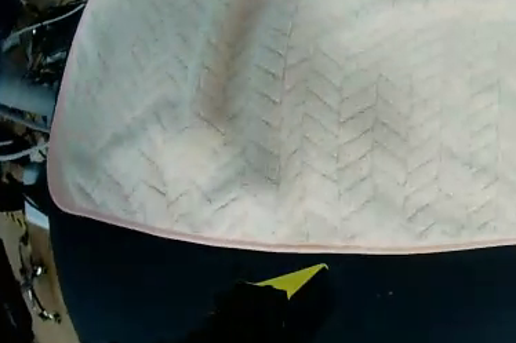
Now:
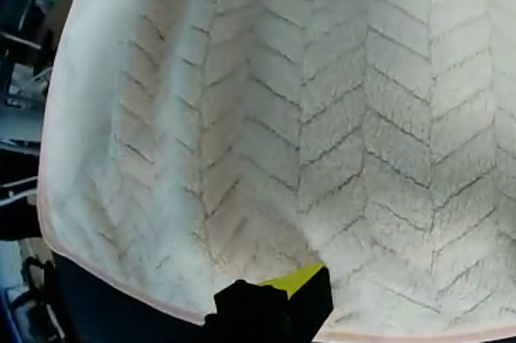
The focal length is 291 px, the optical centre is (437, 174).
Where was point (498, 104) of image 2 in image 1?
[442, 123]
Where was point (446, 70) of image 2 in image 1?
[417, 103]
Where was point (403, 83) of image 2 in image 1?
[395, 108]
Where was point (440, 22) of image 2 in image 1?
[416, 76]
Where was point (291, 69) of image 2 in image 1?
[333, 91]
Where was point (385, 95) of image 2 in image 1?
[385, 113]
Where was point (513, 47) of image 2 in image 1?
[453, 93]
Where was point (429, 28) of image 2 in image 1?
[410, 78]
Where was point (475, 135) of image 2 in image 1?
[429, 138]
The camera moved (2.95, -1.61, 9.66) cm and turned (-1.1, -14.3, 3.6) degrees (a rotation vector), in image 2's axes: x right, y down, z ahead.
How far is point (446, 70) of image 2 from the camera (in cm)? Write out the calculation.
Same point in image 1: (417, 103)
Lens distortion: small
Without the rotation = (417, 103) rotated by (1.1, 14.3, -3.6) degrees = (486, 95)
Disparity in x = 486 - 446 = 40 px
Pixels from centre = 486 - 437 = 49 px
Depth = (focal length · move right - pixels from centre · move ahead) / disparity = (291 · 2.95 - 49 · 9.66) / 40 = (858.45 - 473.34) / 40 = 385.11 / 40 = 9.6 cm
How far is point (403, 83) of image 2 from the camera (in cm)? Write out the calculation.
Same point in image 1: (395, 108)
Lens distortion: small
Without the rotation = (395, 108) rotated by (1.1, 14.3, -3.6) degrees = (464, 103)
Disparity in x = 464 - 403 = 61 px
Pixels from centre = 464 - 437 = 27 px
Depth = (focal length · move right - pixels from centre · move ahead) / disparity = (291 · 2.95 - 27 · 9.66) / 61 = (858.45 - 260.82) / 61 = 597.63 / 61 = 9.8 cm
